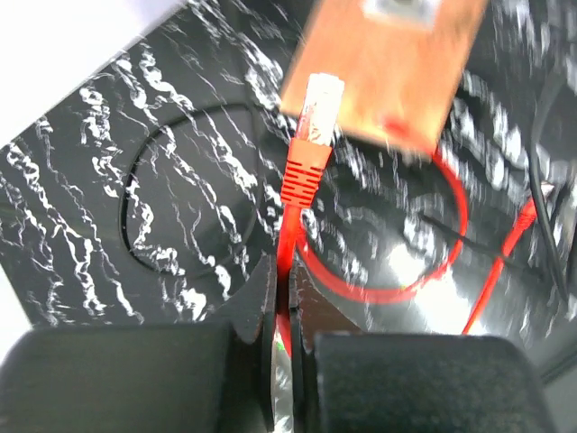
depth from camera for the surface at (x=141, y=364)
Tell me briefly.
Answer:
The depth is 32 mm.
What's the distance from my viewpoint to the surface at (x=380, y=301)? Tell me briefly.
Answer:
I'd estimate 454 mm.
the camera and the blurred wooden board seen at (x=379, y=81) less than 640 mm apart? Return a boolean.
Answer:
true
